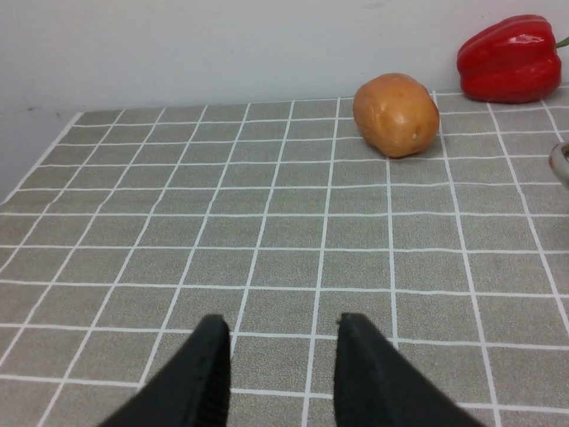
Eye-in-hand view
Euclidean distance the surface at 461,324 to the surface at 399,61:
11.7 inches.
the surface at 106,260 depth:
13.6 inches.
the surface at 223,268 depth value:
13.1 inches.
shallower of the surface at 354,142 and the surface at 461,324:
The surface at 461,324.
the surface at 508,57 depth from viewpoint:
17.8 inches.
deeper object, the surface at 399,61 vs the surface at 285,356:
The surface at 399,61.
